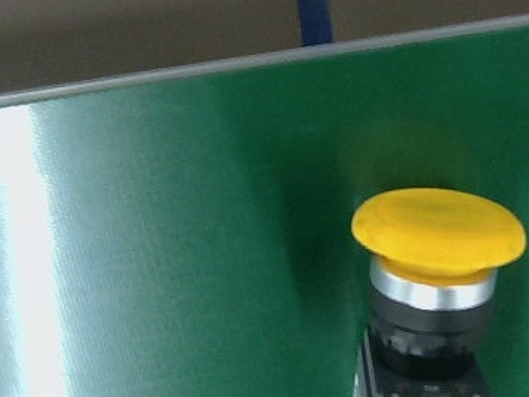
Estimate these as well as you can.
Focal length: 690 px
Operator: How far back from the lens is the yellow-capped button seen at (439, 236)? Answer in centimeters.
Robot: 15.7 centimeters
